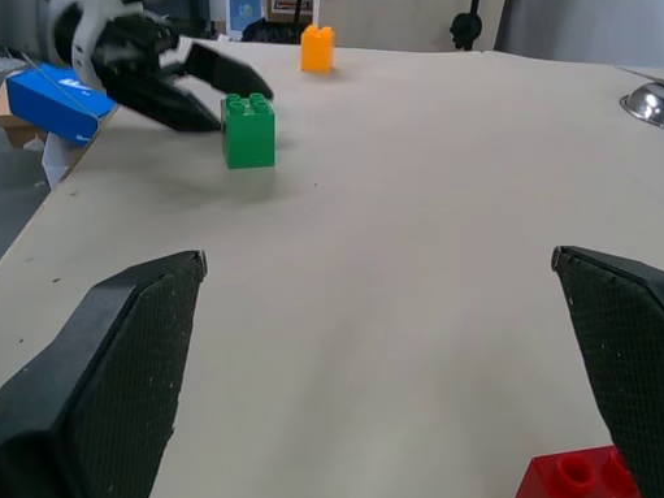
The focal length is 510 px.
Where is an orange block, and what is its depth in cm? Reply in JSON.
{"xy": [316, 42], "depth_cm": 54.1}
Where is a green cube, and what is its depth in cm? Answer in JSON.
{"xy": [246, 117], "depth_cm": 33.5}
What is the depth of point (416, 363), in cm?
20.9
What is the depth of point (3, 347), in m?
0.20
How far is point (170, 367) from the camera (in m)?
0.08
